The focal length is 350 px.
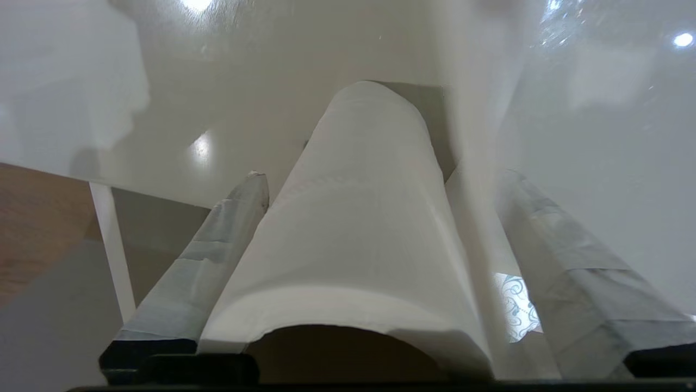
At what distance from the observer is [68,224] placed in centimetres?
102.8

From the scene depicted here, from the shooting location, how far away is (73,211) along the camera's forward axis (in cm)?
100.0

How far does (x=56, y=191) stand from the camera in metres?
0.967
